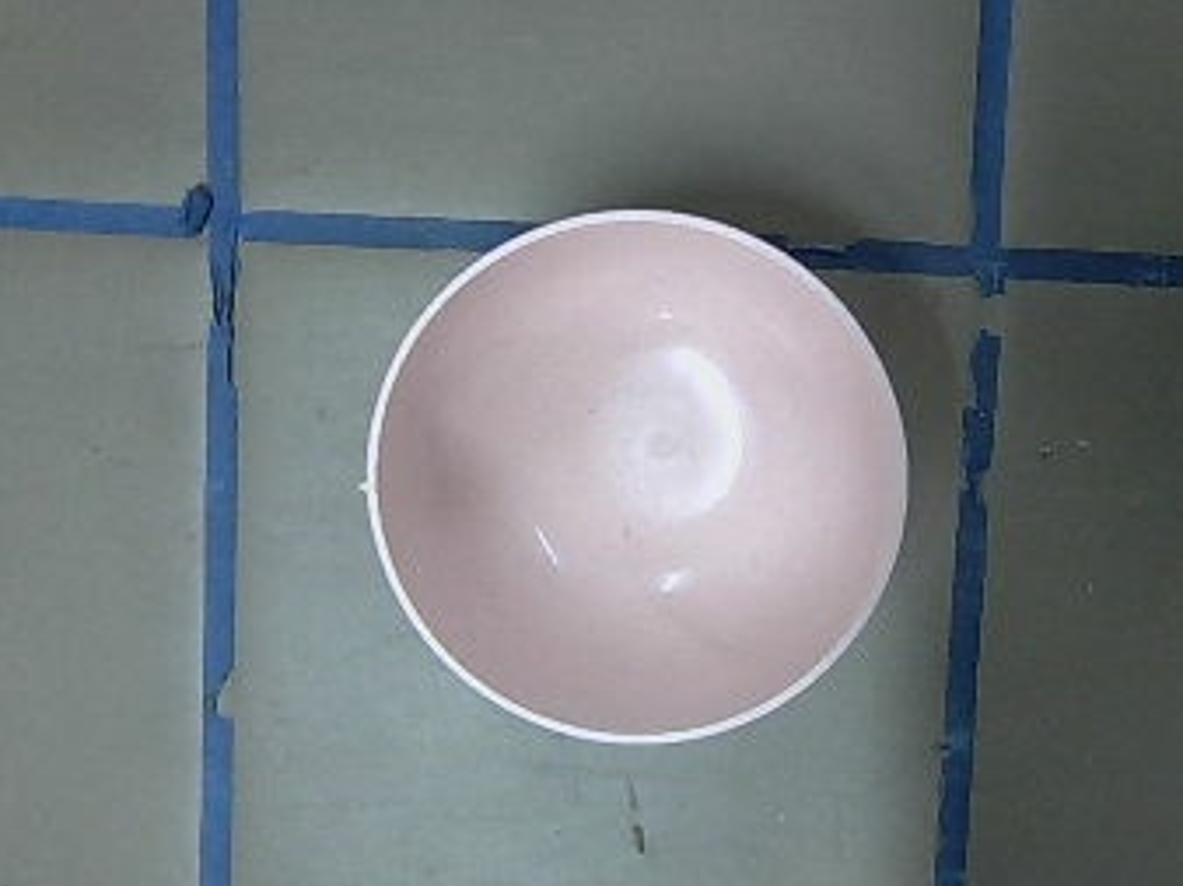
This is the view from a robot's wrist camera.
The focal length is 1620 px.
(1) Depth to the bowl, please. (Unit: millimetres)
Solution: 508 mm
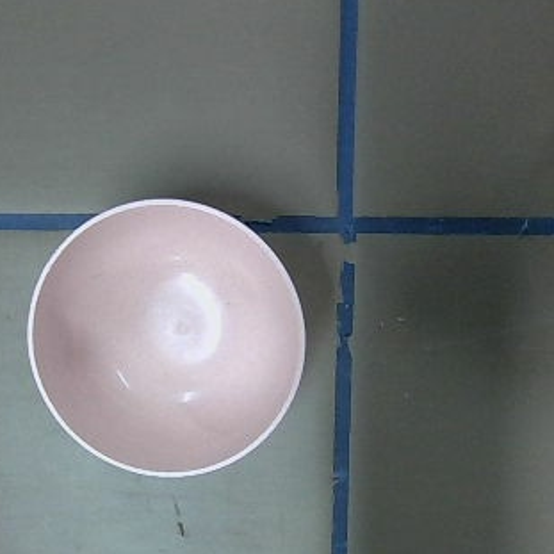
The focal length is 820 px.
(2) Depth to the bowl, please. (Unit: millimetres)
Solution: 504 mm
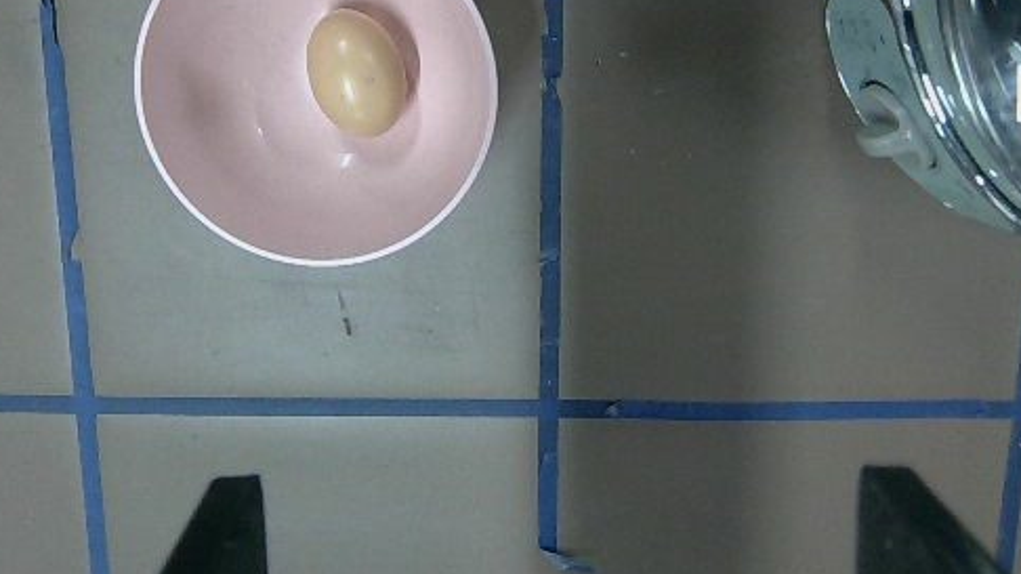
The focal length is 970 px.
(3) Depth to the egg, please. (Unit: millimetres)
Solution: 428 mm
